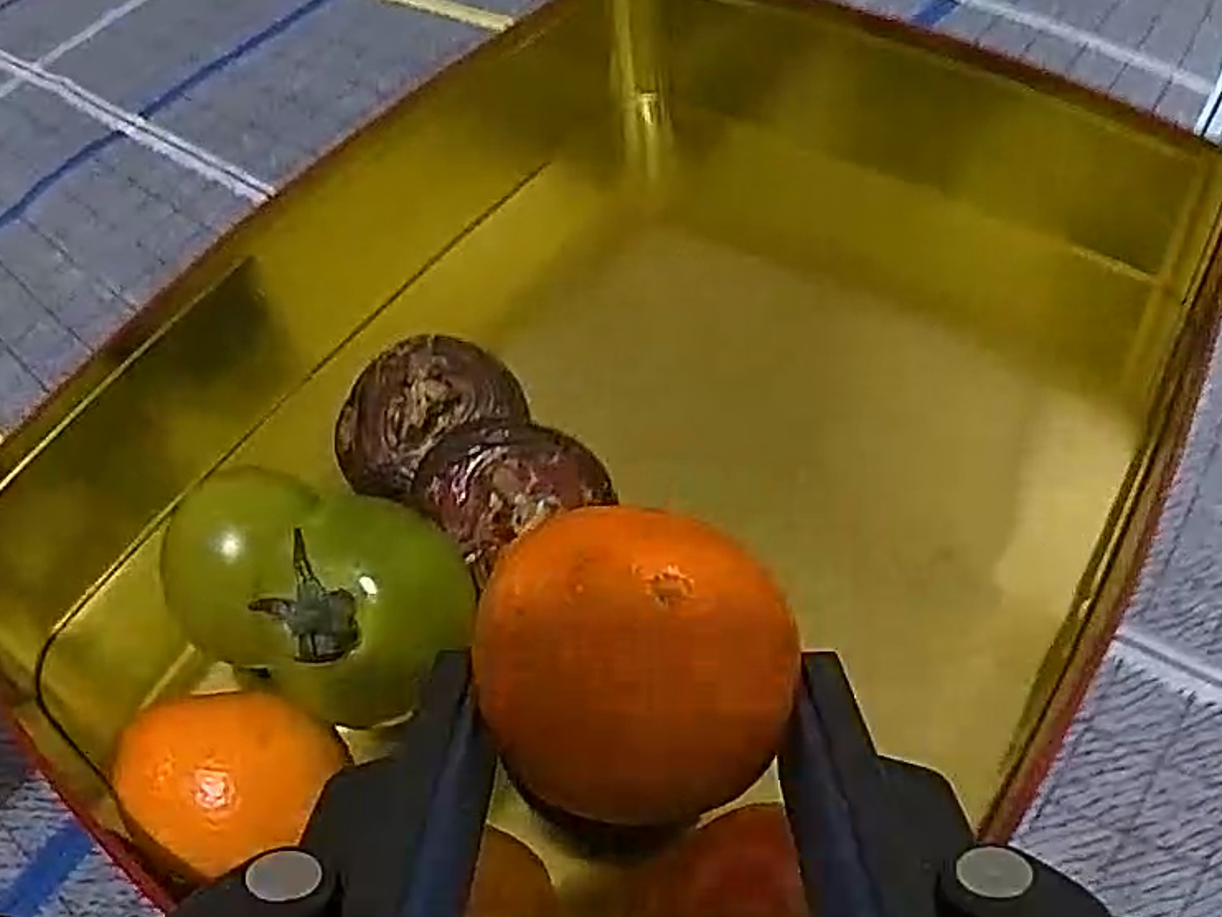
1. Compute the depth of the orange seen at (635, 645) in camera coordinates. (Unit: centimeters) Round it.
About 10 centimeters from the camera.
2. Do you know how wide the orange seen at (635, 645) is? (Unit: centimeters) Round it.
I'd say 3 centimeters.
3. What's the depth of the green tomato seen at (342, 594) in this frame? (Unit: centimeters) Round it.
I'd say 14 centimeters.
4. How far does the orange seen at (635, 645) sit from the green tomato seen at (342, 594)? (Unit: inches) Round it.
Approximately 2 inches.
